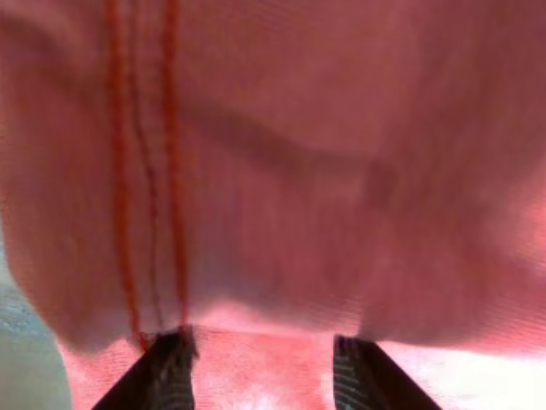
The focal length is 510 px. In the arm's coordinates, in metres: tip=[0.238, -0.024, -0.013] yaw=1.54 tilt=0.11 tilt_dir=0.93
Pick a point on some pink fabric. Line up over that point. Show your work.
Pink fabric: pixel (468, 58)
Where the gripper would land: (255, 347)
Gap right in the picture ≈ 0.030 m
Gap up in the picture ≈ 0.055 m
Picture right, in the arm's axes = (cos(yaw), sin(yaw)) = (cos(1.54), sin(1.54)) = (0.031, 1.000)
Picture up, in the arm's axes = (-sin(yaw), cos(yaw)) = (-1.000, 0.031)
Move = gap right × picture right + gap up × picture up = 0.030 × (0.031, 1.000) + 0.055 × (-1.000, 0.031) = (-0.054, 0.032) m
Goal = tip + move = (0.238, -0.024) + (-0.054, 0.032) = (0.184, 0.008) m
Length of the move = √((-0.054)² + 0.032²) = 0.063 m
Lined up to begin with (within 0.02 m)? 0.063 ≥ 0.02, so no
